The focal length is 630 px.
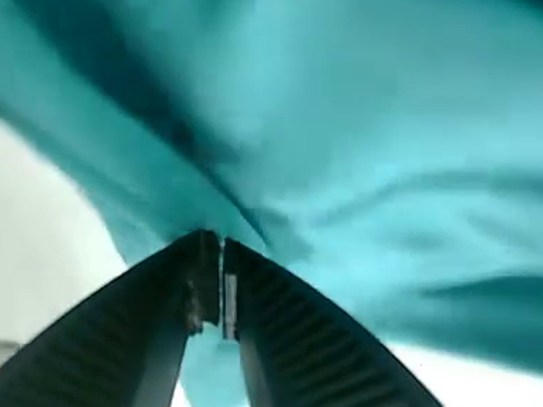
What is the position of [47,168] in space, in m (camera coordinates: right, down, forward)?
(-0.058, -0.009, 0.164)

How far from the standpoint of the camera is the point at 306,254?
0.533 ft

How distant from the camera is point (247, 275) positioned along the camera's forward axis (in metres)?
0.12

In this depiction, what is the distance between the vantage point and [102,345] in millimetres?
96

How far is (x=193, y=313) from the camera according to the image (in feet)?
0.39

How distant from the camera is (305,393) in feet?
0.29

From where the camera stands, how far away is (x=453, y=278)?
162 mm

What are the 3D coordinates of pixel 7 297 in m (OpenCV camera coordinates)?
(-0.086, 0.031, 0.209)

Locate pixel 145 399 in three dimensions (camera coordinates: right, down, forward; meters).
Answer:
(-0.018, 0.028, 0.094)

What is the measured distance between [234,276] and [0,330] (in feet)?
0.46

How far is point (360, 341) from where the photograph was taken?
98 mm

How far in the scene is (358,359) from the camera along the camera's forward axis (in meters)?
0.10

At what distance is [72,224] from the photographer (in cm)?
17.8

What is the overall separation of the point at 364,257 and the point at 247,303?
0.191 feet

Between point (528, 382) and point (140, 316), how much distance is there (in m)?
0.13

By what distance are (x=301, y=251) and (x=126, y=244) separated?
0.163ft
